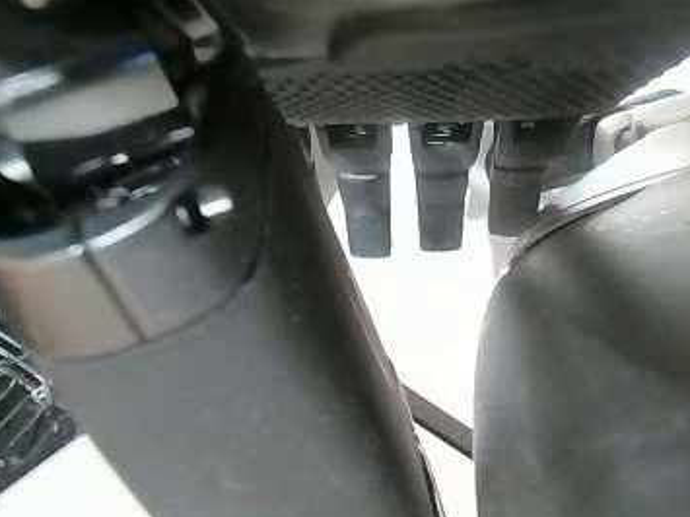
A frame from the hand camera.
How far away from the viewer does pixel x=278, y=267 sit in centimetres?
5.3 cm.
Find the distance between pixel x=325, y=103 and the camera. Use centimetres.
It's 7.4 cm away.
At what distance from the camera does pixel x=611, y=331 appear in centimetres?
Maybe 8.7 cm.
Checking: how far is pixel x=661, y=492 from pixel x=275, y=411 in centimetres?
About 5.3 cm.
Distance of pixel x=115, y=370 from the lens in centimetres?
5.2 cm.
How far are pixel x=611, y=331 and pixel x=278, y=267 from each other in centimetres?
They're about 5.9 cm apart.
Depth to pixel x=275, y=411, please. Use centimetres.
That's 5.6 cm.
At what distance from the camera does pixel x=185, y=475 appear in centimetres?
The depth is 5.7 cm.
